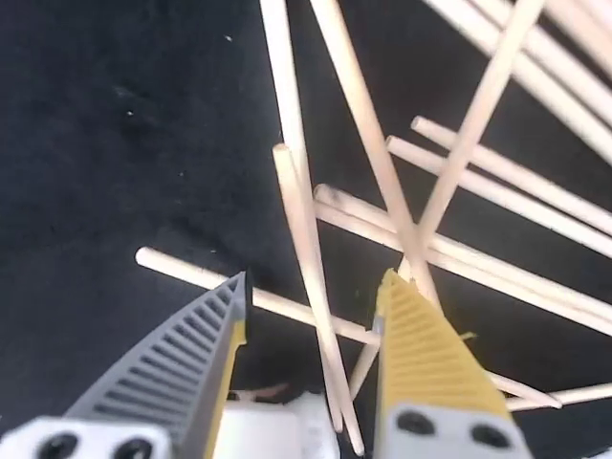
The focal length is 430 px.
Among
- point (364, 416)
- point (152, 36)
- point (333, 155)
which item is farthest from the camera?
point (364, 416)

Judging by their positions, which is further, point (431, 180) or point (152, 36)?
point (431, 180)

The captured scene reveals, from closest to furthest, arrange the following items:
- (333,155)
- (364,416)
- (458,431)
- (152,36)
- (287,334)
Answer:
(458,431) → (152,36) → (333,155) → (287,334) → (364,416)

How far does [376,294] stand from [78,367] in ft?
0.45

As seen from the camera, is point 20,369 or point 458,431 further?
point 20,369

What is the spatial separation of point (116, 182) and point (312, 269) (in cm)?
7.2

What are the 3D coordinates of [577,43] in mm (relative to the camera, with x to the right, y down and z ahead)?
(78, -50, 121)

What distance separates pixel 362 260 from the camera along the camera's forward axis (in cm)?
16.4

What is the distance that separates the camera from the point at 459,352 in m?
0.10

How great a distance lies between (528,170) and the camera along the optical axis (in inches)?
5.67

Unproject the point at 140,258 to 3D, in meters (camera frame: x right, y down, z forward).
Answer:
(-0.058, 0.013, 0.161)

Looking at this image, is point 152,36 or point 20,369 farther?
point 20,369

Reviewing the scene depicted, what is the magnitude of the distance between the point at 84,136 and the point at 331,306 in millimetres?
108

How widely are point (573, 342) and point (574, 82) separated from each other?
4.61 inches

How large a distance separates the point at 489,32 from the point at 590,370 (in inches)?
6.44

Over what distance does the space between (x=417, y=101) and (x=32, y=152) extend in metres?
0.12

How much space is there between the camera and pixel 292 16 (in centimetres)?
11.8

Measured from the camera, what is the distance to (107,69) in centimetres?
12.5

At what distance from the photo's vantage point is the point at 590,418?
8.49 inches

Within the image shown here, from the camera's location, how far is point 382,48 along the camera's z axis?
12.3 cm

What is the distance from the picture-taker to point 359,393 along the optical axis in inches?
8.15

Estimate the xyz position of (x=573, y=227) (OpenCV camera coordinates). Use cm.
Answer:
(9.8, 0.1, 15.5)

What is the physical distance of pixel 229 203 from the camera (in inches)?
5.86
